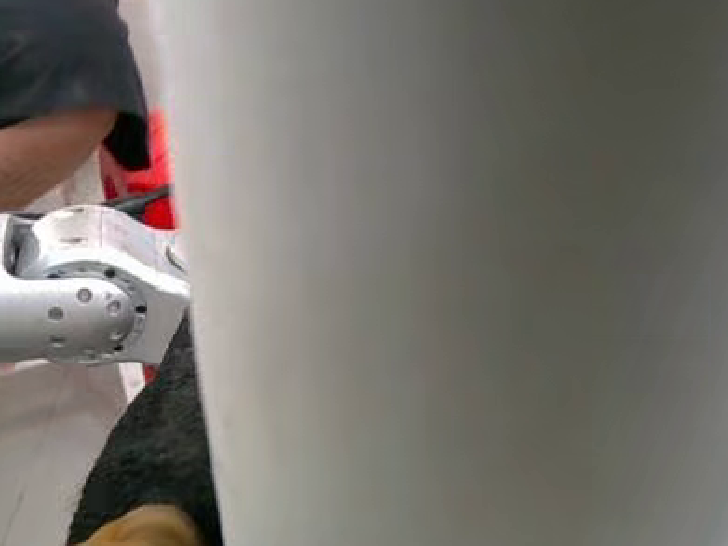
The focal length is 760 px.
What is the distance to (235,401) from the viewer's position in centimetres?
6.2

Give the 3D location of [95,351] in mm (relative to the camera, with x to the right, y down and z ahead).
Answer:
(-98, 28, 275)

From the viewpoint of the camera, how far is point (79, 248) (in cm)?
27.3

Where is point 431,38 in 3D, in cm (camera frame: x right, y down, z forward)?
(0.4, -1.4, 4.6)

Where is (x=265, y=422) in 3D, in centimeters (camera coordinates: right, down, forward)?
(-0.8, 1.2, 6.1)

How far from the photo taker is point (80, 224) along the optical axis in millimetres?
279

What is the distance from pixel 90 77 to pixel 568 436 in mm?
806

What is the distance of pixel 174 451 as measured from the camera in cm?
7.4

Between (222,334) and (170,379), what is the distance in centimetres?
2.7

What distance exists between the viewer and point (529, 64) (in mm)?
45

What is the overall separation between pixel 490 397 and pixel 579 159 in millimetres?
18

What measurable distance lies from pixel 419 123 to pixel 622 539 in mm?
36

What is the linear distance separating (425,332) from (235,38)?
0.024 metres

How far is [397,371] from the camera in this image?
0.054 m

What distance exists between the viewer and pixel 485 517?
59 mm

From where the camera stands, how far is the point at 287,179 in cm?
5.1

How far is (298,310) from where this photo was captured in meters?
0.055
